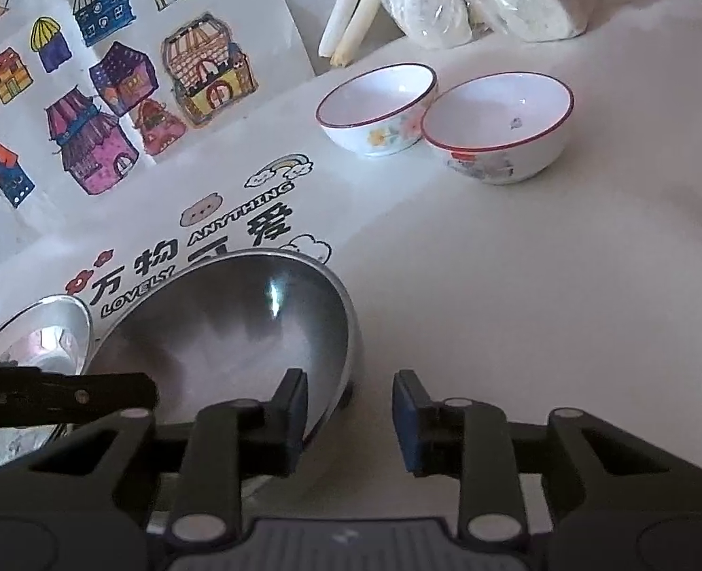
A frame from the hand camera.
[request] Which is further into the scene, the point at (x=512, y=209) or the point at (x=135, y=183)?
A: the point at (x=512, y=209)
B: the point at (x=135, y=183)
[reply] B
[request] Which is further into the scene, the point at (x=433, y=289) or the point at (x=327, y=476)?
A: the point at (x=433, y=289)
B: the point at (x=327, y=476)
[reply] A
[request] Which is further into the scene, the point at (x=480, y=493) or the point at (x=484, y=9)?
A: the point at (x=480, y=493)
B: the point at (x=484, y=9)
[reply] B
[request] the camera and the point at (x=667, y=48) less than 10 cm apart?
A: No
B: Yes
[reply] A
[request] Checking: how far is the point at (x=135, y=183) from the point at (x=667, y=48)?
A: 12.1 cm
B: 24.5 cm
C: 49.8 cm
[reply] C
